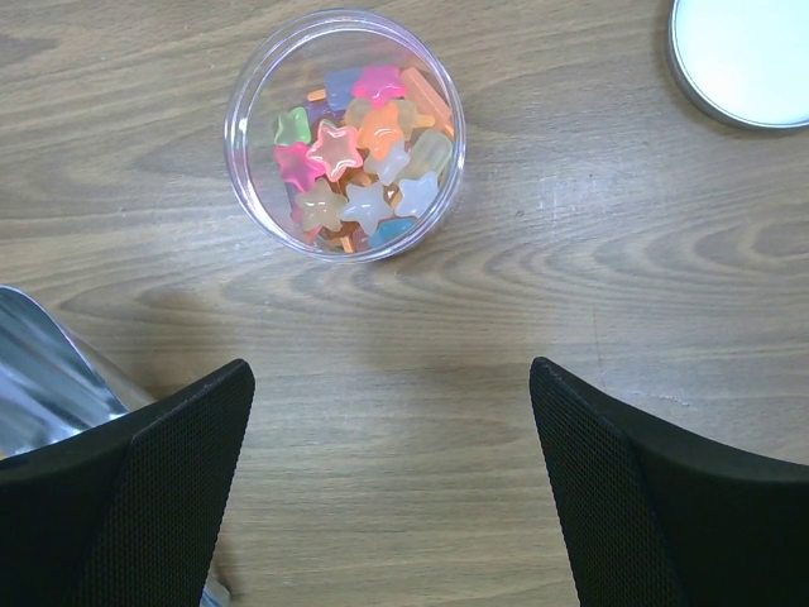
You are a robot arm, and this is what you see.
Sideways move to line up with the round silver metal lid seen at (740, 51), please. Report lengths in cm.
14.1 cm to the right
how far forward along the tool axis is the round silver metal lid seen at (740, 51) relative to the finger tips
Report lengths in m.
approx. 0.125 m
